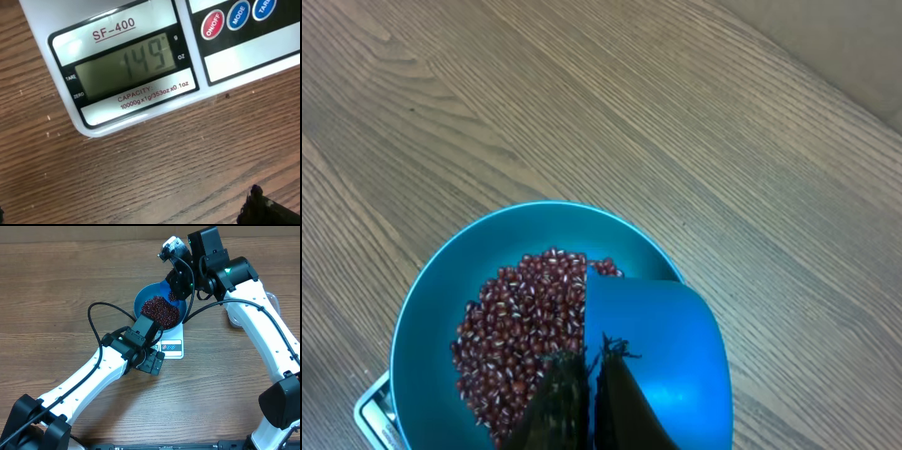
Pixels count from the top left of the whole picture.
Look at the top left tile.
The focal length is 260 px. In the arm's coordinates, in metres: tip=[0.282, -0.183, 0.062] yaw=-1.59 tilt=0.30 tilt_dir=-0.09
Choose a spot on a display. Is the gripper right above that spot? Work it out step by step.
Display: at (130, 61)
Spot straight below the gripper: (123, 151)
Error right in the image ≈ 0.003 m
Error up in the image ≈ 0.056 m
Image right, in the arm's axes = (cos(yaw), sin(yaw)) = (cos(-1.59), sin(-1.59)) = (-0.019, -1.000)
Image up, in the arm's axes = (-sin(yaw), cos(yaw)) = (1.000, -0.019)
Move = error right * image right + error up * image up = 0.003 * (-0.019, -1.000) + 0.056 * (1.000, -0.019) = (0.056, -0.004) m
Goal = tip + move = (0.282, -0.183) + (0.056, -0.004) = (0.338, -0.187) m
Distance to move = sqrt(0.056^2 + (-0.004)^2) = 0.056 m
Lined up (within 0.02 m)? 0.056 >= 0.02, so no
